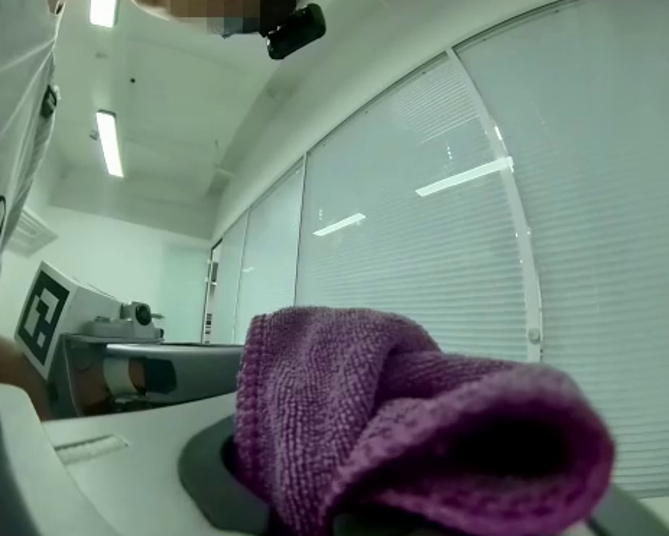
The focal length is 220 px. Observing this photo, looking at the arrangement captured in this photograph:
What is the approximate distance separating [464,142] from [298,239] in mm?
1029

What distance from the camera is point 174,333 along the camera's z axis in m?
3.115

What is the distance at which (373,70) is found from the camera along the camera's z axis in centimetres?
107.1

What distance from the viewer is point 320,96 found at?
1.515 meters

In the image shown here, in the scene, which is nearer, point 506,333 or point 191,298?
point 506,333

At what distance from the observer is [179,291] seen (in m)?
3.298

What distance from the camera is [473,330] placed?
1.857ft

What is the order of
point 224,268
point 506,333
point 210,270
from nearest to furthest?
point 506,333, point 224,268, point 210,270

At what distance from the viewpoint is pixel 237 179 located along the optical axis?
2.974m

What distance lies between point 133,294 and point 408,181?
4126 millimetres

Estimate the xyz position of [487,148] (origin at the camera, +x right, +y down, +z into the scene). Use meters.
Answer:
(0.510, -0.398, 0.589)

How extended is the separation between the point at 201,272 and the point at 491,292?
420.5cm

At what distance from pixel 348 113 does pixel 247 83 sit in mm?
1480

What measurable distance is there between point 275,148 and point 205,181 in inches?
84.82

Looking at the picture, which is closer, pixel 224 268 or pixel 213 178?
pixel 224 268

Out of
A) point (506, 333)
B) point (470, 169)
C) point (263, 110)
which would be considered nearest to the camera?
point (506, 333)

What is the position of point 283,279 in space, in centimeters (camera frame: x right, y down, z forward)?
(-33.5, 7.6, 141.5)

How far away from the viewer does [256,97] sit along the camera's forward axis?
1940 mm

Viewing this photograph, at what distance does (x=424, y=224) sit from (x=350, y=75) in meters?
1.319

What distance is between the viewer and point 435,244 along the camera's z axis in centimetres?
70.2

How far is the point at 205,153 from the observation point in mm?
2704

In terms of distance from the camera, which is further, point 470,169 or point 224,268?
point 224,268

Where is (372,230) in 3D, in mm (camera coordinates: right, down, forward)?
(162, -162, 924)
